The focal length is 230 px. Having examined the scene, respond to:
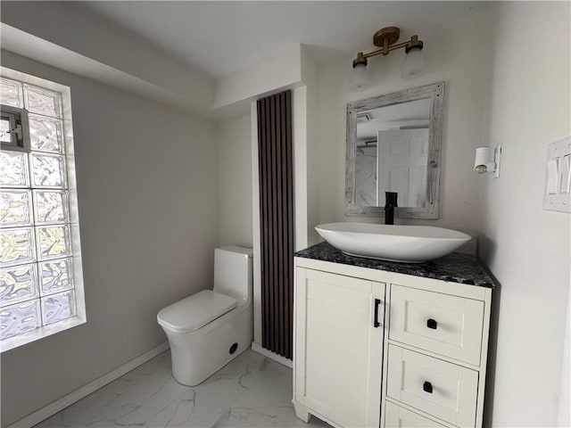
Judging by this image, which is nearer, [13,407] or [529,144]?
[529,144]

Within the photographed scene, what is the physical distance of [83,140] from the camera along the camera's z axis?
1.43 metres

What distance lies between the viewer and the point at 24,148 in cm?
127

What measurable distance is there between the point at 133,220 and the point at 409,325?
1813 mm

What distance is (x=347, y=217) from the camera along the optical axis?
1.64m

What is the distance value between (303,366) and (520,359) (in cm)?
95

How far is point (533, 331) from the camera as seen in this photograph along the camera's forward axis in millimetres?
560

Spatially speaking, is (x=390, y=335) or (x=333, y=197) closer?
(x=390, y=335)

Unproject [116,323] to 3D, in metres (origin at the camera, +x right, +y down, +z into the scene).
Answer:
(-1.17, 0.76, 1.63)

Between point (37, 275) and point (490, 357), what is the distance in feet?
7.52

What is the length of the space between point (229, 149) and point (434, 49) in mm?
1659

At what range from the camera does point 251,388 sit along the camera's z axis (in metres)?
1.54

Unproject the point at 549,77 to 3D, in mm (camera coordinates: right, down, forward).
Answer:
(610, -317, 543)

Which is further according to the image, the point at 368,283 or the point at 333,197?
the point at 333,197

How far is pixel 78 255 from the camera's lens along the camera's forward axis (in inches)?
57.5

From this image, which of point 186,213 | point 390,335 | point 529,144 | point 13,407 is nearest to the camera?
point 529,144

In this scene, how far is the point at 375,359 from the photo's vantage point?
3.46 ft

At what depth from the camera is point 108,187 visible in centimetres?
156

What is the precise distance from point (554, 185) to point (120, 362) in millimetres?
2355

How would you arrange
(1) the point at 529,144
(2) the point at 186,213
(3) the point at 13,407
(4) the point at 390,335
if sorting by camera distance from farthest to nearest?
(2) the point at 186,213, (3) the point at 13,407, (4) the point at 390,335, (1) the point at 529,144

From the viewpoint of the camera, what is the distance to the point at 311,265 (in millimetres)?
1206

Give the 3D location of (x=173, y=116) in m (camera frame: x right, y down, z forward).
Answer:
(-0.91, -0.79, 1.90)

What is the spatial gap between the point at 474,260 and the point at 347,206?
0.75 meters
